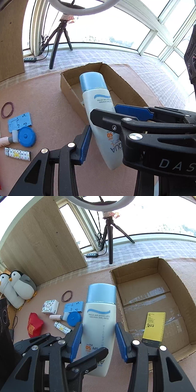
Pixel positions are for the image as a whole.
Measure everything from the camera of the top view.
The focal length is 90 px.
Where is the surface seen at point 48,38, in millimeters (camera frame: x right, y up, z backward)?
(-210, 247, -288)

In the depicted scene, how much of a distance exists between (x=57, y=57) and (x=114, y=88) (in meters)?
0.298

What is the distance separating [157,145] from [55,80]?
315mm

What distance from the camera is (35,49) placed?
30.4cm

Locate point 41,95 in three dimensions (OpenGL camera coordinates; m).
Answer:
(-0.168, 0.009, -0.238)

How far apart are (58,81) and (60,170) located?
0.938 feet

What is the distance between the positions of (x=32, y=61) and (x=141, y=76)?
58.7 cm

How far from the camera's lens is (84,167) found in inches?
6.50

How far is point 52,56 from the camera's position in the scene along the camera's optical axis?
0.967ft

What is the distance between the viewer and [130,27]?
1.757 ft

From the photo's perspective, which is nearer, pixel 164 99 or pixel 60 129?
pixel 60 129

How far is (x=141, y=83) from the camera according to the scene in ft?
1.456

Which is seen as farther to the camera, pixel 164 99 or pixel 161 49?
pixel 161 49

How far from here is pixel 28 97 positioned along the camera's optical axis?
220 millimetres

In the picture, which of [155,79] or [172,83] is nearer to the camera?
[155,79]

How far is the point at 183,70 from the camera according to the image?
947 mm

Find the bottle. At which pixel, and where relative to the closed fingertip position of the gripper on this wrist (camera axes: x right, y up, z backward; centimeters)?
[101,105], offset (-0.7, 3.2, 1.8)

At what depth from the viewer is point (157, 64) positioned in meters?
0.904
